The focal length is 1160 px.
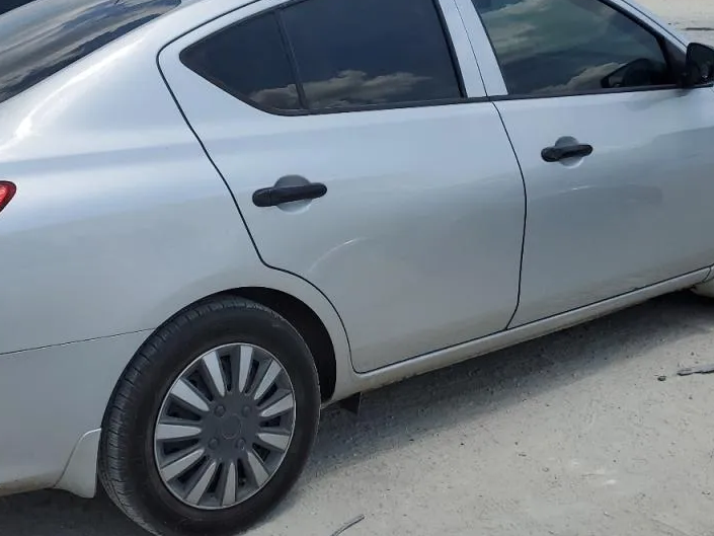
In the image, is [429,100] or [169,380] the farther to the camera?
[429,100]

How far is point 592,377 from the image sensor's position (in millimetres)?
4704

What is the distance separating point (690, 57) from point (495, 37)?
3.13 feet

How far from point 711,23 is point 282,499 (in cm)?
2016

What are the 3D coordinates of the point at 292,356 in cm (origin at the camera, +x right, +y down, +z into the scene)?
(-19, 26, 345)

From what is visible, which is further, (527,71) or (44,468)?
(527,71)

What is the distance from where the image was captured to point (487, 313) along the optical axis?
13.3 feet

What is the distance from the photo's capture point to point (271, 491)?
11.6 ft

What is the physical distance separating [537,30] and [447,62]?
51 centimetres

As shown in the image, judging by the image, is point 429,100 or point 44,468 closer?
point 44,468

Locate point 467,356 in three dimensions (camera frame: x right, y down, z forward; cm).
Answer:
(38, 31, 414)

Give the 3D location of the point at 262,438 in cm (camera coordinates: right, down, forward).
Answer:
(-28, 50, 344)

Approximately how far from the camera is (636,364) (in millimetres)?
4823

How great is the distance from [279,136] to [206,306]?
57 cm

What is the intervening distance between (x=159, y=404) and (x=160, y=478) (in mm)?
216

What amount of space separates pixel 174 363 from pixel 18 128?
2.53 feet

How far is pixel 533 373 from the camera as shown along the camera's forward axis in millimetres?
4764

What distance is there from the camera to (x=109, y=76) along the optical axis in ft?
10.6

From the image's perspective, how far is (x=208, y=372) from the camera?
3.28 metres

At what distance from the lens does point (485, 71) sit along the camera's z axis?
4.06m

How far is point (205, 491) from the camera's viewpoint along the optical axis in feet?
11.0
